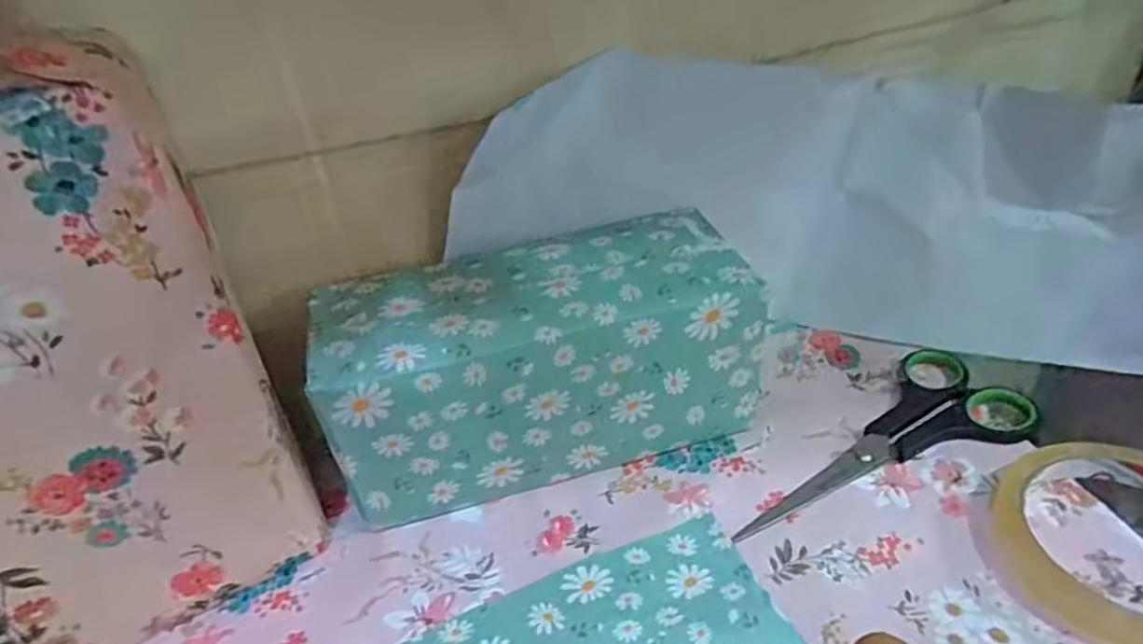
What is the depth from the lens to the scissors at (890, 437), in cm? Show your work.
Edges: (732, 537), (1037, 427)
True span across the view ≈ 15.3 cm
Apparent span = √((1037 - 732)² + (537 - 427)²) = 324 px
Focal length ≈ 710 px
Depth = focal length × true span / apparent span = 710 × 15.3 / 324 = 33.5 cm
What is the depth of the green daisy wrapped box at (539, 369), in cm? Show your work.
Edges: (313, 414), (767, 313)
True span across the view ≈ 21.8 cm
Apparent span = √((767 - 313)² + (414 - 313)²) = 465 px
Depth = focal length × true span / apparent span = 710 × 21.8 / 465 = 33.3 cm
